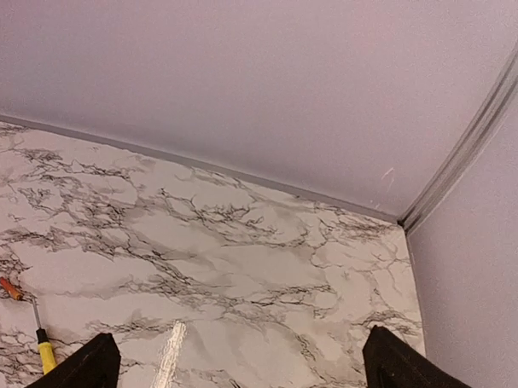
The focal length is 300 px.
* **gripper approach offset of the yellow-handled screwdriver:** 9.4 cm
* **the yellow-handled screwdriver height off gripper centerline, wrist view:** Down by 16.7 cm
* **the yellow-handled screwdriver lateral offset from jaws:** Left by 21.7 cm
